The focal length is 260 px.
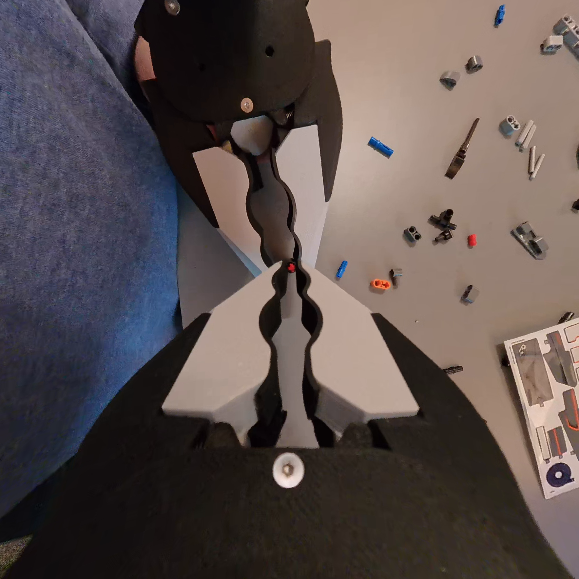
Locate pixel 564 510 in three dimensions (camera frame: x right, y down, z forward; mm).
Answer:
(250, 201, 238)

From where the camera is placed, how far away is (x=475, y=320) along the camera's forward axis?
0.783 feet

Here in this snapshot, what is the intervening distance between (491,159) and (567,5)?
0.535 feet

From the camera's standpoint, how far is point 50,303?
5.26 inches

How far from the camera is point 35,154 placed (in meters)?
0.128

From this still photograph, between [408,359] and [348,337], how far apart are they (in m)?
0.018

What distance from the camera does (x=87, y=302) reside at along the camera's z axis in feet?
0.497

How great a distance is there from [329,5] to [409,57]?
8.6 cm

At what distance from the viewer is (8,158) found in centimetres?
11.8

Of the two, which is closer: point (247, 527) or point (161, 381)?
point (247, 527)

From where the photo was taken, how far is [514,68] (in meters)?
0.241

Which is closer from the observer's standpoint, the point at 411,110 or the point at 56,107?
the point at 56,107

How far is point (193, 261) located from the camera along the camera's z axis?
234mm

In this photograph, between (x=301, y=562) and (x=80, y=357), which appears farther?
(x=80, y=357)

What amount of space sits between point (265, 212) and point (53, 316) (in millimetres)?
163

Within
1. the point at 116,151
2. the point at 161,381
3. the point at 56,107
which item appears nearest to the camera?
the point at 161,381

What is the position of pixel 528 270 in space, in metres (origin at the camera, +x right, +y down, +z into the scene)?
(0.220, -0.018, 0.240)

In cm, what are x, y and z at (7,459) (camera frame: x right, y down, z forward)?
(-14.1, 8.5, 13.5)

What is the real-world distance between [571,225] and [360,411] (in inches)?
12.40

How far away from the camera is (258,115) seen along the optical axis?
0.436ft

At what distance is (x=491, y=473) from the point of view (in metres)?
0.053

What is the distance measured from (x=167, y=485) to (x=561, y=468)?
1.150 ft

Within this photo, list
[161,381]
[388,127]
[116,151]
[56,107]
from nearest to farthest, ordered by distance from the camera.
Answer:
[161,381], [56,107], [116,151], [388,127]
